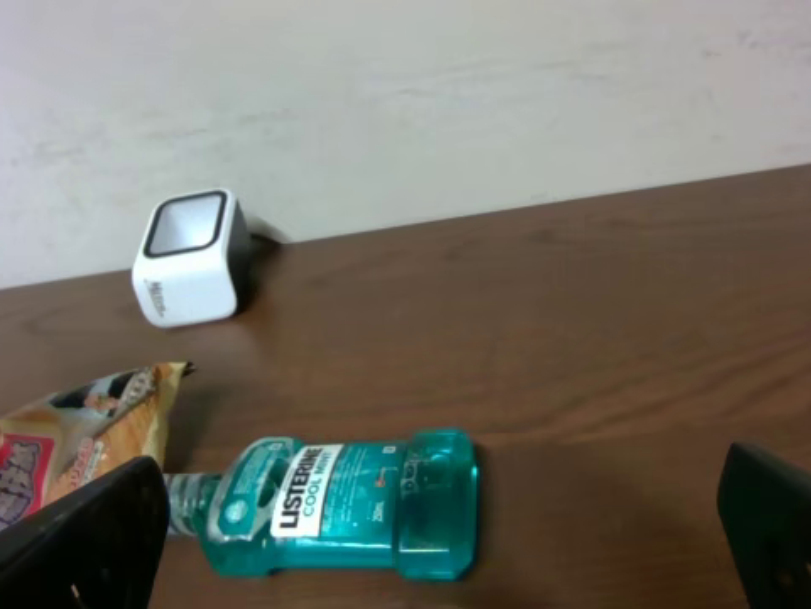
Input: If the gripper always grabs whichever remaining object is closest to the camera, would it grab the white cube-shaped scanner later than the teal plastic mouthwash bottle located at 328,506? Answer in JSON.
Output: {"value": "yes"}
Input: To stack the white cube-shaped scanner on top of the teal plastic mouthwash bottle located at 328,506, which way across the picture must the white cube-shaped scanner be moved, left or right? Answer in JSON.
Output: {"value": "right"}
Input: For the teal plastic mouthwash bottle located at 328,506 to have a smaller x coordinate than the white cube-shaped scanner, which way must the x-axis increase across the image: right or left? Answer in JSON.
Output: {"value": "left"}
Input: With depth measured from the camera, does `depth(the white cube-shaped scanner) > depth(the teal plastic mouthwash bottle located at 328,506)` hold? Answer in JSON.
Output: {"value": "yes"}
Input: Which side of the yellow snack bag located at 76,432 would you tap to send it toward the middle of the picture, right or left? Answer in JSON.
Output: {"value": "left"}
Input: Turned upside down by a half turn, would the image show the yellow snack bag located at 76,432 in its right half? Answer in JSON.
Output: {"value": "yes"}
